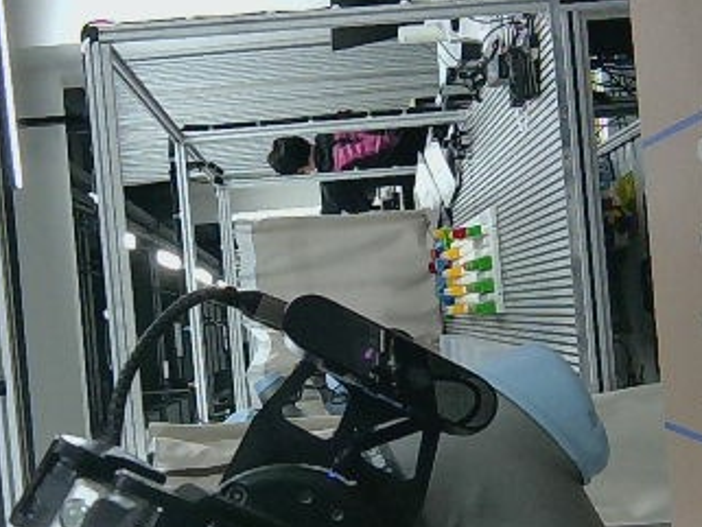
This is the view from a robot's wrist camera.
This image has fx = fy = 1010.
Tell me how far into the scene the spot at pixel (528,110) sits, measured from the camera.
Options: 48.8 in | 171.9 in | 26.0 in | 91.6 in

91.6 in

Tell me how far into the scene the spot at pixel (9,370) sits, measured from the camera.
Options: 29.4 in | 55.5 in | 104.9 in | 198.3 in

55.5 in

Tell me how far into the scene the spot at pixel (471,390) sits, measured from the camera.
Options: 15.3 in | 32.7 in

15.3 in

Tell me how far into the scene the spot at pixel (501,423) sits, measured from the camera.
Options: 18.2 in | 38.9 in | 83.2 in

18.2 in

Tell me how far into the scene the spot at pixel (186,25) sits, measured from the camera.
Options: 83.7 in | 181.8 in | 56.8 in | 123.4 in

83.7 in

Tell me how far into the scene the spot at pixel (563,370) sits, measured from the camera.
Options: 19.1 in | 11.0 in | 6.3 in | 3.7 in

19.1 in

